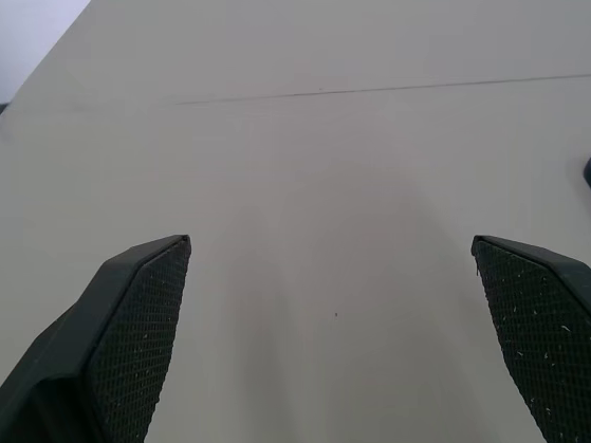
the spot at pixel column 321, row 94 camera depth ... 11 in
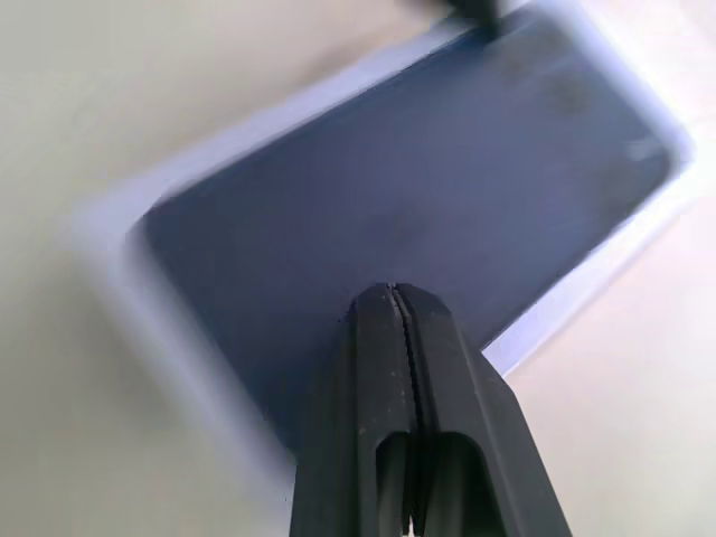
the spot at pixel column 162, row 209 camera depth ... 4 in
